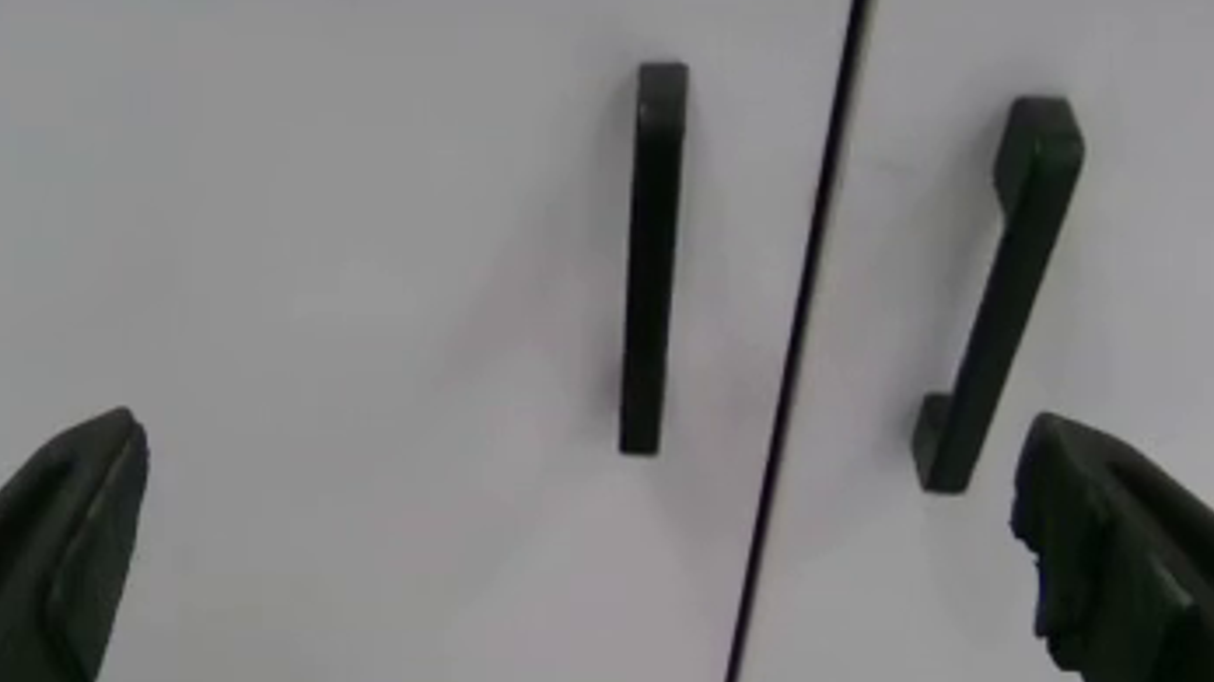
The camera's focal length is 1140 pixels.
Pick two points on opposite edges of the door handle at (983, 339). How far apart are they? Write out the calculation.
Physical span ≈ 9.6 cm
Opposite edges: (937, 490), (1058, 99)
Apparent span = √((1058 - 937)² + (490 - 99)²) = 409 px
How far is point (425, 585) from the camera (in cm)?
37.3
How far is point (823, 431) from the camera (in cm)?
30.8
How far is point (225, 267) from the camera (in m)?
0.305
